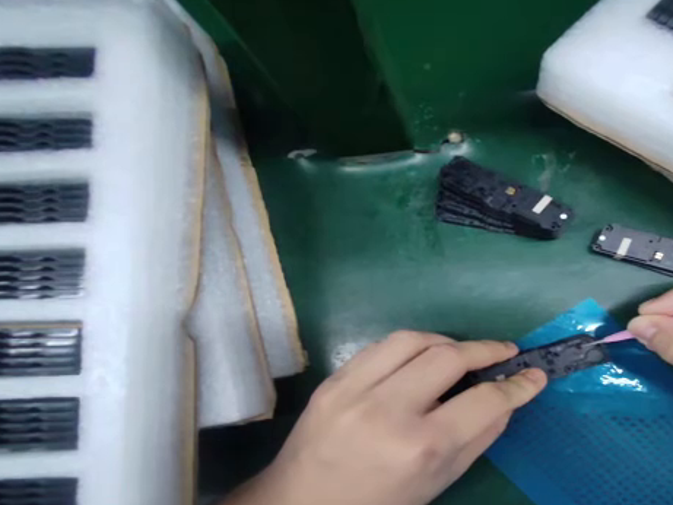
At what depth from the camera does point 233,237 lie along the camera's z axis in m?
0.25

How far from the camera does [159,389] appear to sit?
18.2cm

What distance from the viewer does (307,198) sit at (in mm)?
281

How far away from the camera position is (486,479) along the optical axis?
0.642 feet

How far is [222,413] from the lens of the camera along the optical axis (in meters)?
0.19

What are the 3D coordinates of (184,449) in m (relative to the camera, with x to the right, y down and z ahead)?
(-0.058, 0.100, 0.188)

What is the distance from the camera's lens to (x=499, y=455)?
0.20 meters

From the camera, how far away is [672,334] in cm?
15.0

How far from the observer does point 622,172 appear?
0.23 m

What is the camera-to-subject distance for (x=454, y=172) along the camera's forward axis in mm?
237

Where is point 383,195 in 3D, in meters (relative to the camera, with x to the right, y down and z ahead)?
(0.027, -0.040, 0.266)
